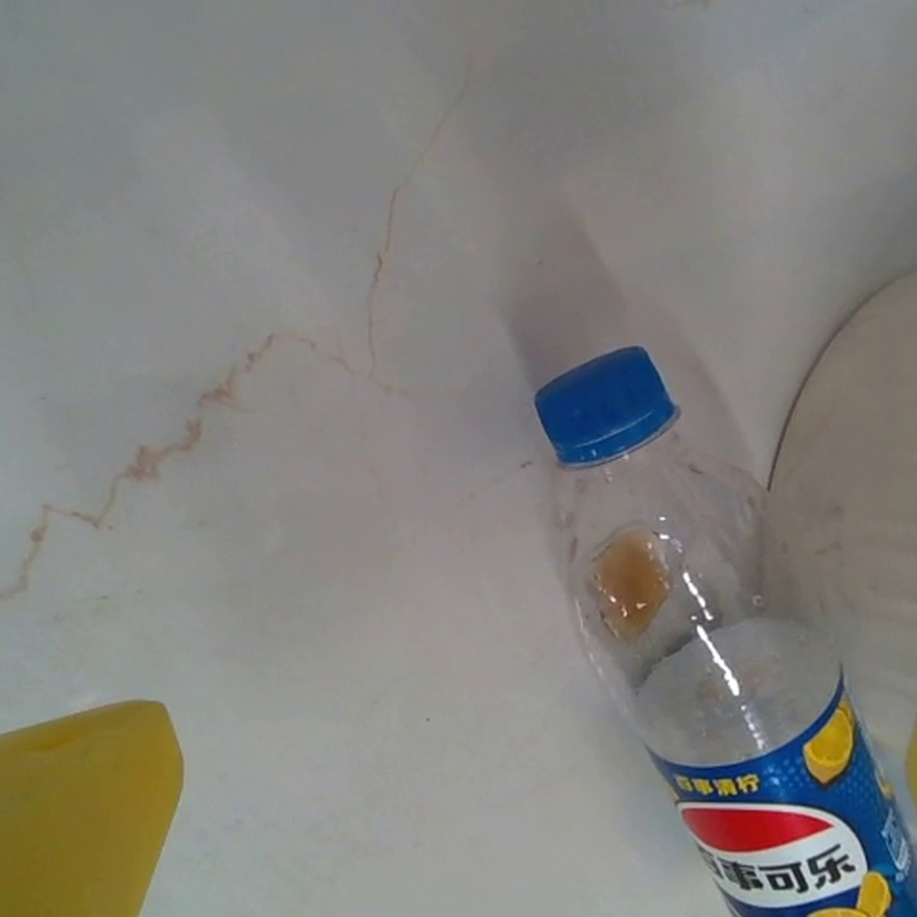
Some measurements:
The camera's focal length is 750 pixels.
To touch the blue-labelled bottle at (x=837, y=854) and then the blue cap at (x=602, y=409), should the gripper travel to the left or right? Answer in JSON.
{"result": "left"}

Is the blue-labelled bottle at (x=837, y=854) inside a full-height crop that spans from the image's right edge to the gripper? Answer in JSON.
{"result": "yes"}

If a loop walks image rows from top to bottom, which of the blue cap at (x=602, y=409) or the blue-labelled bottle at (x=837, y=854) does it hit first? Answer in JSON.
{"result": "the blue cap"}

